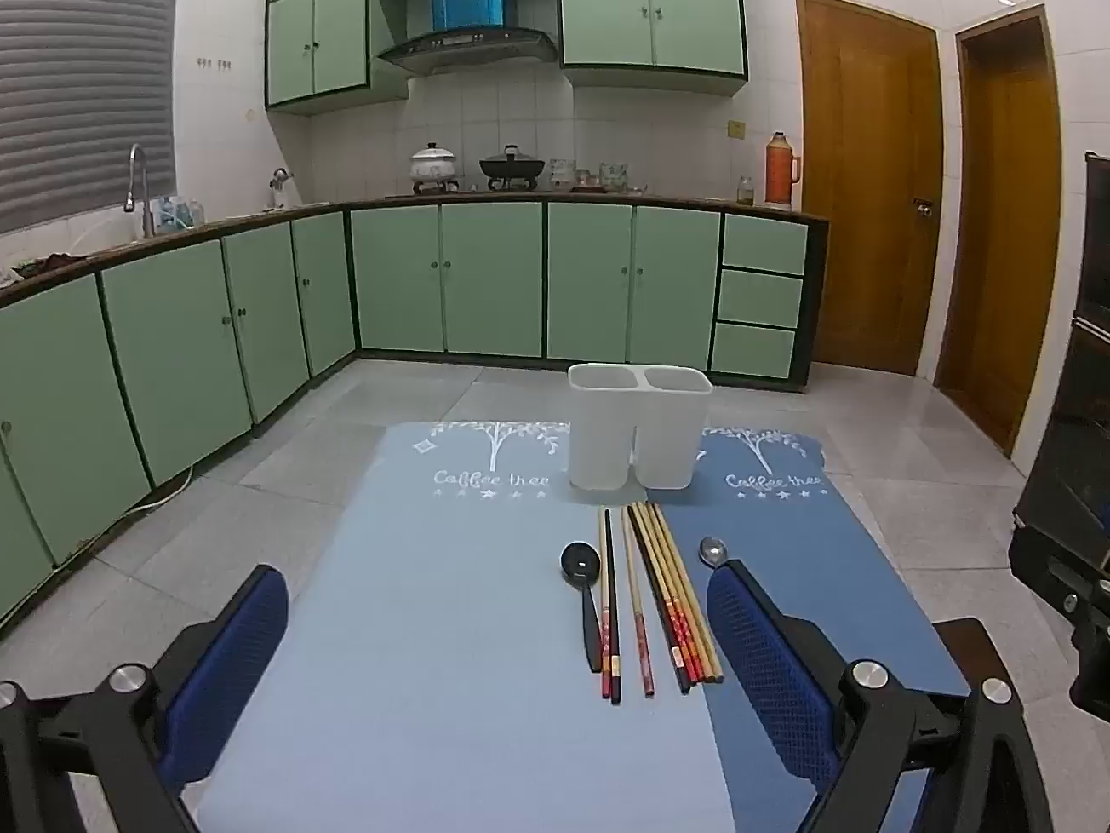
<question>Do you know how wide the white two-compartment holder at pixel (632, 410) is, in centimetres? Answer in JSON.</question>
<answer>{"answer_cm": 14.5}</answer>
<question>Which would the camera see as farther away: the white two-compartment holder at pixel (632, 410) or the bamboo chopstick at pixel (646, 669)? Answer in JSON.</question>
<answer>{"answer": "white two-compartment holder"}</answer>
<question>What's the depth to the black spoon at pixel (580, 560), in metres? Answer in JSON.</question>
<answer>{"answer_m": 0.448}</answer>
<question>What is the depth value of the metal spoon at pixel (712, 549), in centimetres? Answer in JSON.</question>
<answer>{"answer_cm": 45.6}</answer>
